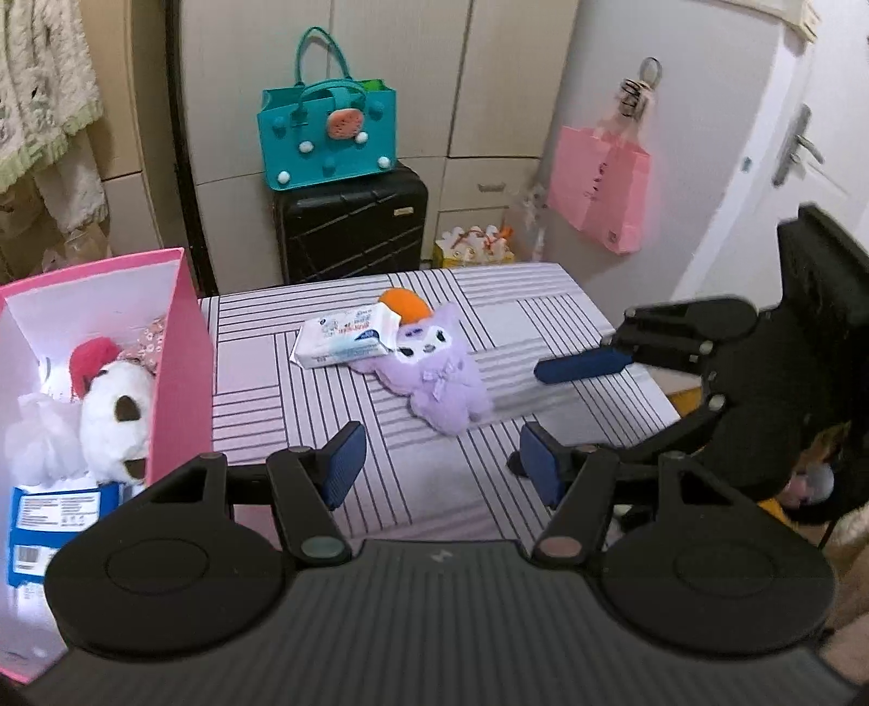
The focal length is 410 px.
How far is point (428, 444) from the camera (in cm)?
29.8
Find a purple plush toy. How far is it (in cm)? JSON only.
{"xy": [433, 366], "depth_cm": 31.0}
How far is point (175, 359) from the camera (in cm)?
20.7
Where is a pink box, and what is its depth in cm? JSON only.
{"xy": [113, 297], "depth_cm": 24.6}
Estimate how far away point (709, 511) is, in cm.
6.1
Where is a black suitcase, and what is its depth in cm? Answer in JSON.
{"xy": [354, 226], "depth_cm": 87.8}
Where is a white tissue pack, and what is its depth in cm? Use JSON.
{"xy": [366, 332], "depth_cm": 30.6}
